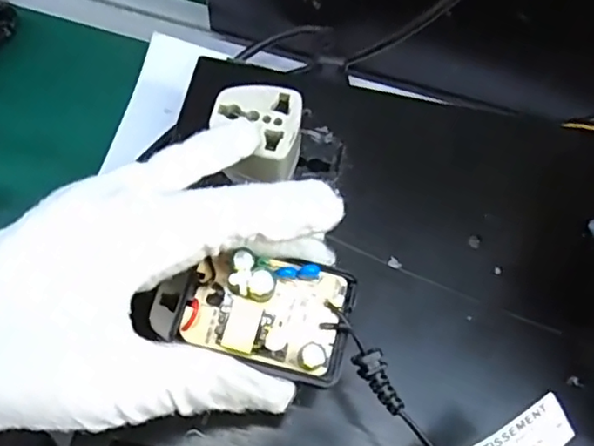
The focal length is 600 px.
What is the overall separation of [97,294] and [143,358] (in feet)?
0.079

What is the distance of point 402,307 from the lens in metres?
0.264

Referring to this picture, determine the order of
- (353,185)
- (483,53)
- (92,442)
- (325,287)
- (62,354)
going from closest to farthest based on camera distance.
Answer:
(62,354) → (325,287) → (92,442) → (353,185) → (483,53)

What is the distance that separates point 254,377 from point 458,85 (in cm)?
23.4

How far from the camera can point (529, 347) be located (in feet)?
0.848

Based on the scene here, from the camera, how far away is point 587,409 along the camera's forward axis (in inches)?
9.89

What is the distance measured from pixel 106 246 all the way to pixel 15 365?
0.043 meters

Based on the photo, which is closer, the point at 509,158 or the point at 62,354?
the point at 62,354

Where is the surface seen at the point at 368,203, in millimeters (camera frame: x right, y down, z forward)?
(34, -9, 281)

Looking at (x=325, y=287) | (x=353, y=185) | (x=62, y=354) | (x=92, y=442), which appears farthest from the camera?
(x=353, y=185)

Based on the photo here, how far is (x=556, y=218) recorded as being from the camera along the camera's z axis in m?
0.285

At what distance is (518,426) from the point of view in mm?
194

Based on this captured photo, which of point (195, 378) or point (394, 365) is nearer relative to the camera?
point (195, 378)

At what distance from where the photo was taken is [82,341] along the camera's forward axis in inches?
7.08

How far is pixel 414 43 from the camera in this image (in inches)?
13.68

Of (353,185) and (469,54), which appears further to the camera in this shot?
(469,54)

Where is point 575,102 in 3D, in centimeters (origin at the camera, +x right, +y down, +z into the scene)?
(15.8, -6.8, 33.9)

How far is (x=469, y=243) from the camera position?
0.278m

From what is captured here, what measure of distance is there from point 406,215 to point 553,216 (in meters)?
0.071

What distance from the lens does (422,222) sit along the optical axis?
0.281 meters

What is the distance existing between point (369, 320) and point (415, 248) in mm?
41

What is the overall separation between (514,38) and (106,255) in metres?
0.264

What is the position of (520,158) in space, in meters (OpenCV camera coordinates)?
(0.111, -0.032, 0.299)
